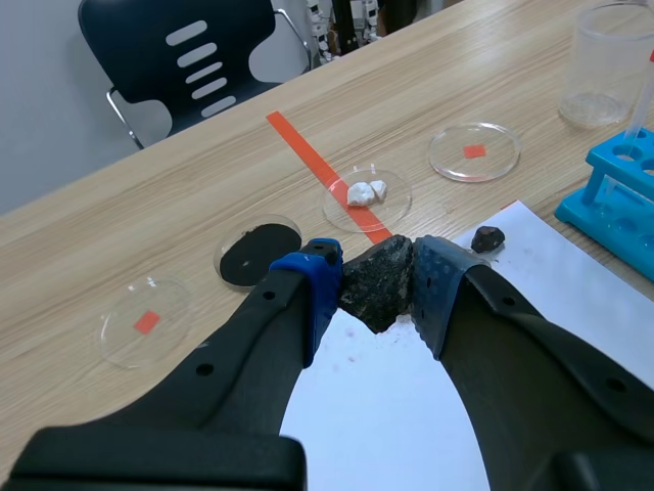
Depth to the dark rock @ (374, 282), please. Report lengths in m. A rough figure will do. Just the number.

0.13

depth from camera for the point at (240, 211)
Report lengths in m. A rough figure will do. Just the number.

0.44

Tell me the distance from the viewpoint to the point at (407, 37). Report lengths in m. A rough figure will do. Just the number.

0.62

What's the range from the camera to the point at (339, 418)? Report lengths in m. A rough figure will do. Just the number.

0.28

